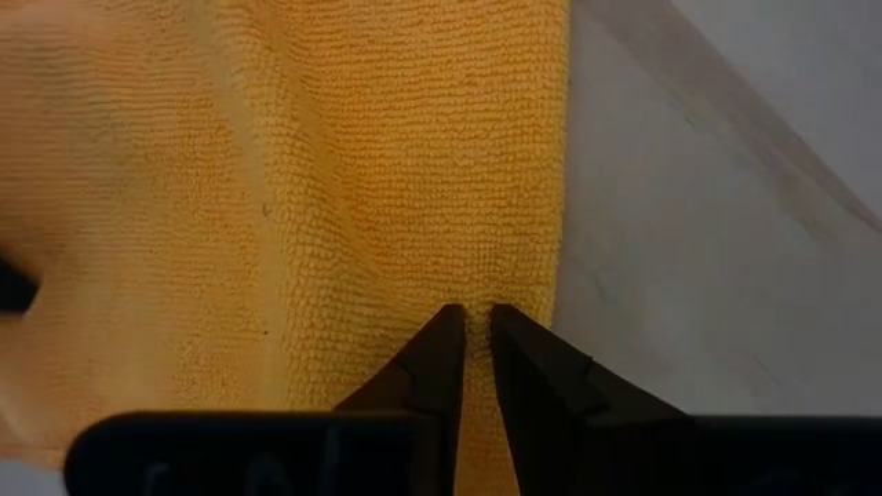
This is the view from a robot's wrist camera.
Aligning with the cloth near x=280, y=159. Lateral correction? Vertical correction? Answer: 49 mm to the left, 40 mm up
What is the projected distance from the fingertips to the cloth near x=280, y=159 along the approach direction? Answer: About 10 mm
